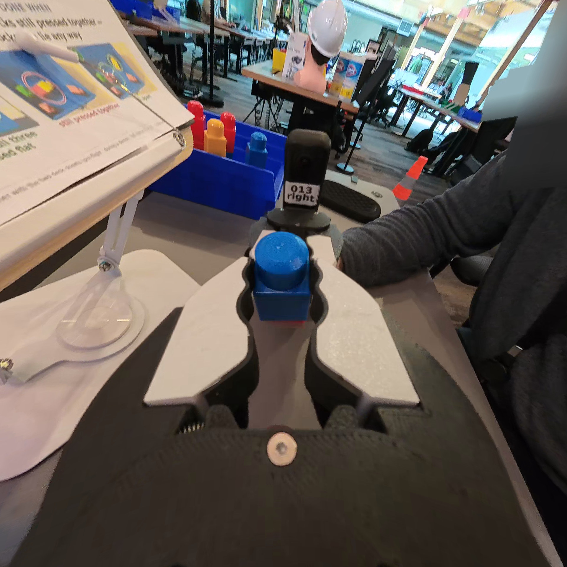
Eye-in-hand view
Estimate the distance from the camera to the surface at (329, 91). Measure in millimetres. Approx. 1582mm
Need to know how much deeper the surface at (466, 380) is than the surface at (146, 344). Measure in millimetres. Approx. 251mm
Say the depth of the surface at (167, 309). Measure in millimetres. Approx. 288mm
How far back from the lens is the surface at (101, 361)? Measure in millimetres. Approx. 232mm
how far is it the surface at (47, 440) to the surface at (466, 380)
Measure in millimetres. Approx. 459mm
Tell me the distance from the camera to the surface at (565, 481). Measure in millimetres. Approx. 267mm
